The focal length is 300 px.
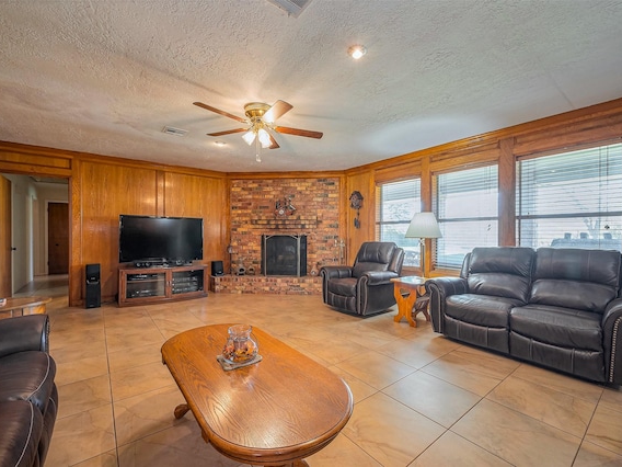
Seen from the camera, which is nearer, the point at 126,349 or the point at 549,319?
the point at 549,319

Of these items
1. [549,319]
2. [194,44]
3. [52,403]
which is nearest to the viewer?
[52,403]

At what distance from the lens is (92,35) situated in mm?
1940

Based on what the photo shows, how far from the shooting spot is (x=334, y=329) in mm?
3516

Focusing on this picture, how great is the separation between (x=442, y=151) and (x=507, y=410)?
11.0ft

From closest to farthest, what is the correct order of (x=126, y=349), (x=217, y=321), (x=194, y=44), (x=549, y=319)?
(x=194, y=44), (x=549, y=319), (x=126, y=349), (x=217, y=321)

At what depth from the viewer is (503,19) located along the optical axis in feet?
5.78

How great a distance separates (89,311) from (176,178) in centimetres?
258

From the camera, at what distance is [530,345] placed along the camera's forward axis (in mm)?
2461

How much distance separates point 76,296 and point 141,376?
3277mm

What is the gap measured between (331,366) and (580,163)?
3369 millimetres

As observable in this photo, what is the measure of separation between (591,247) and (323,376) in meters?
3.37

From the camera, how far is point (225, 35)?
6.32 feet

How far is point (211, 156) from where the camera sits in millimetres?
4875

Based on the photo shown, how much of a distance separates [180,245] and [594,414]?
5.47 m

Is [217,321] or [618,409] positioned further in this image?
[217,321]

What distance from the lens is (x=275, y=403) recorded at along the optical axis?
1224 millimetres

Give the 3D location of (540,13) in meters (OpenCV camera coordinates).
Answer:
(1.36, -1.30, 1.72)

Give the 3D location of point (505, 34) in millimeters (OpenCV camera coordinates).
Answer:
(1268, -1295, 1900)

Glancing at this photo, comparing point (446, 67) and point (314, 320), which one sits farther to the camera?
point (314, 320)

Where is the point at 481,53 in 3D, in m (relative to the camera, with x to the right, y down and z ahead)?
(1.22, -1.29, 2.09)

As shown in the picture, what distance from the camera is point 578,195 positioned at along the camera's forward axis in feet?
10.3

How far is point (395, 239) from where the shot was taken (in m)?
5.06
